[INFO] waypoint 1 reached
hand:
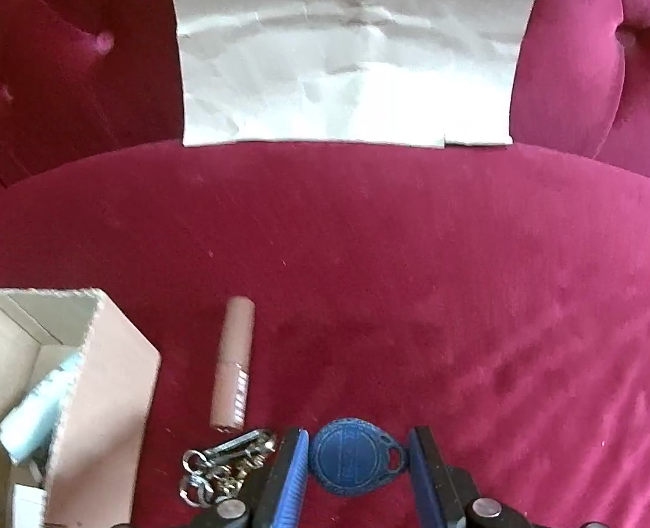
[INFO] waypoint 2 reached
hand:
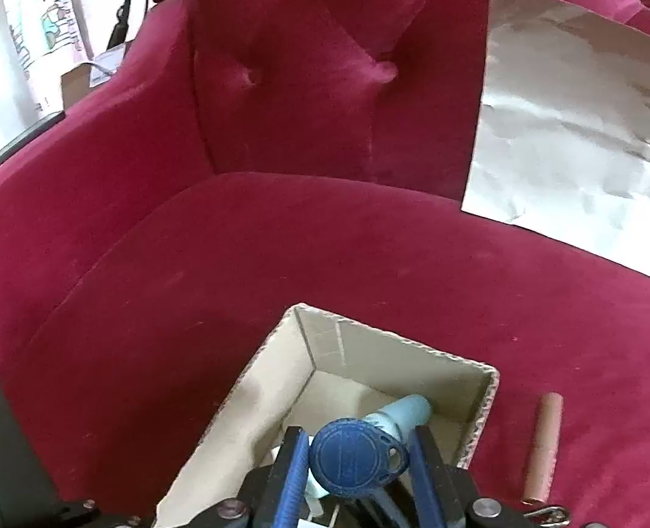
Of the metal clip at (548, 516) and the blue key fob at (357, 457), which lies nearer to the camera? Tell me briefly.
The blue key fob is the nearer one.

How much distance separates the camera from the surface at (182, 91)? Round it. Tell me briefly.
48 cm or so.

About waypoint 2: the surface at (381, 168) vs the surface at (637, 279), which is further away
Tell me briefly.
Probably the surface at (381, 168).

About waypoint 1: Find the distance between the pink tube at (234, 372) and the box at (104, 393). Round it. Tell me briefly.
7 cm

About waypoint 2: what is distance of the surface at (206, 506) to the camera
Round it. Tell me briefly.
16 cm from the camera.

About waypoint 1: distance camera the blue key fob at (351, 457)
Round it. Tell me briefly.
About 11 cm from the camera.

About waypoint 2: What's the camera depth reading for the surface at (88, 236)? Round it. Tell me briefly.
Roughly 41 cm from the viewpoint.

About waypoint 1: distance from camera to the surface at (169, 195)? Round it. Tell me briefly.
Close to 30 cm.

